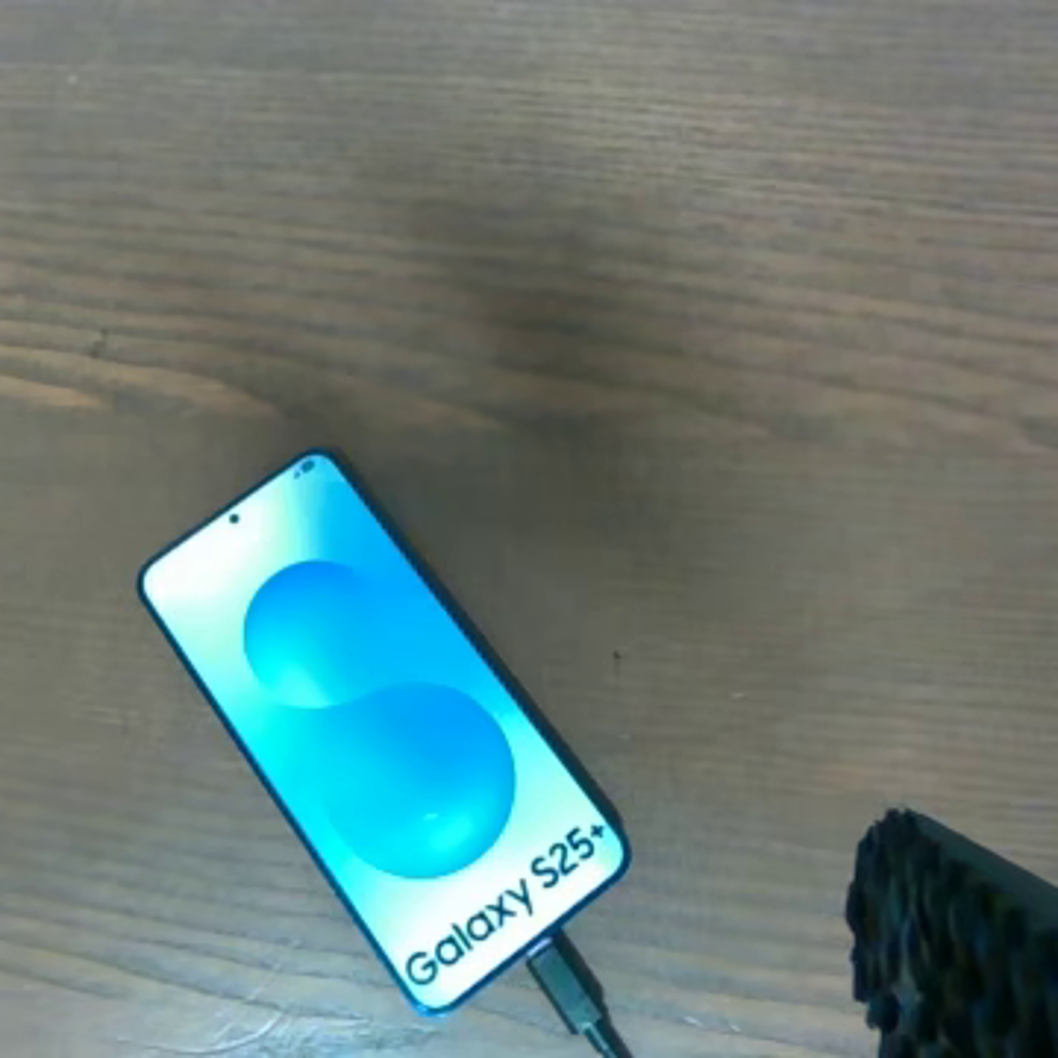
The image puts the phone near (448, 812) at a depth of 268 mm.
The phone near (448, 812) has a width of 74 mm.
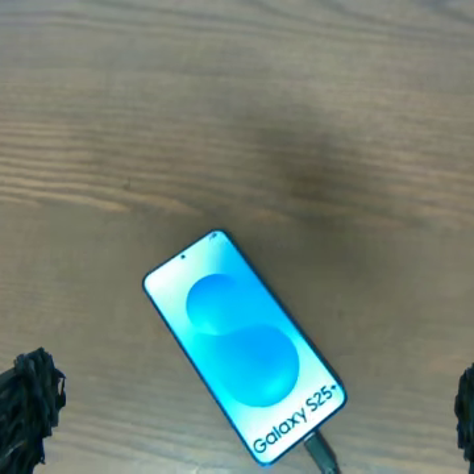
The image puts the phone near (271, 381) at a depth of 287 mm.
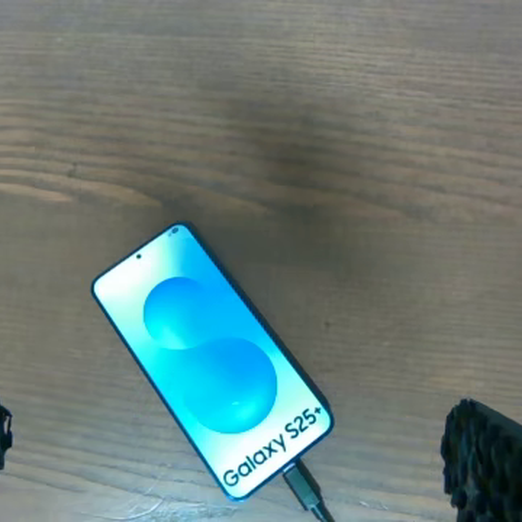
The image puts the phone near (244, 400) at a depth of 268 mm.
